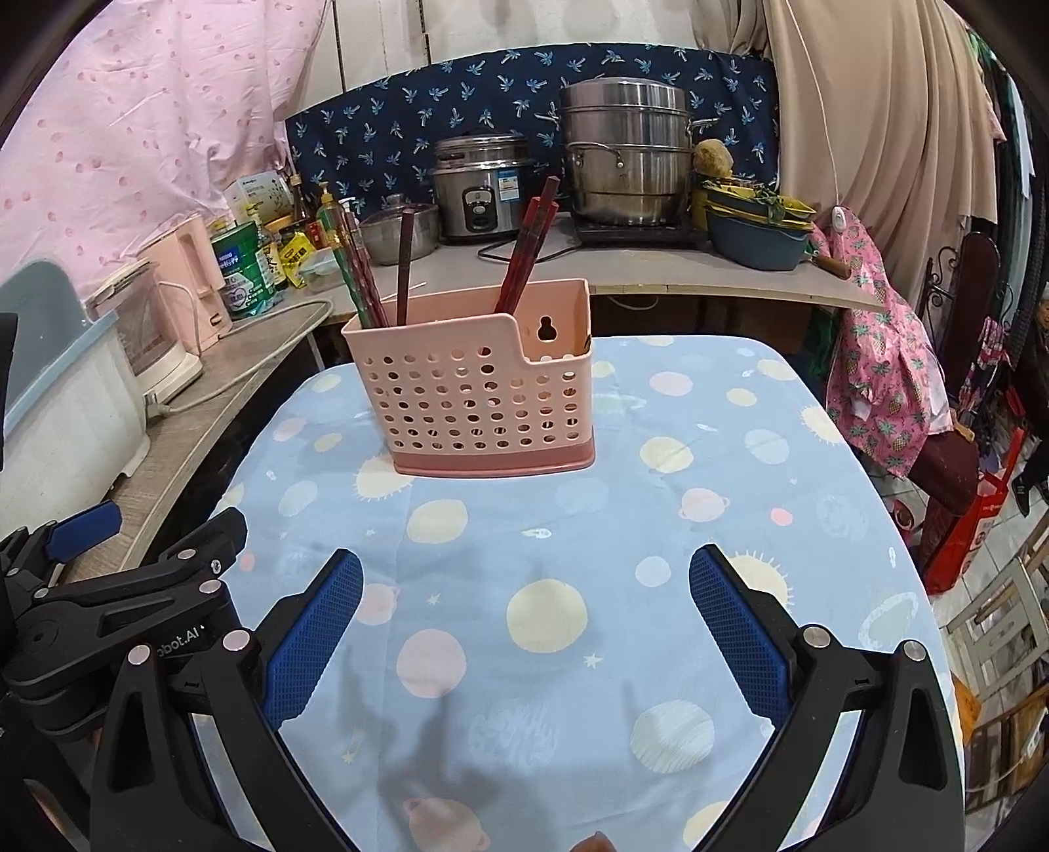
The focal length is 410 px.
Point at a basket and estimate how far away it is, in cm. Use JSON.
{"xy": [471, 392], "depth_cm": 30.0}
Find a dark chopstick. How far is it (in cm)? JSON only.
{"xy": [402, 306], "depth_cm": 25.8}
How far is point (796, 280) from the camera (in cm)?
61.5
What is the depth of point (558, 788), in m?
0.16
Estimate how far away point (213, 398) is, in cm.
41.3
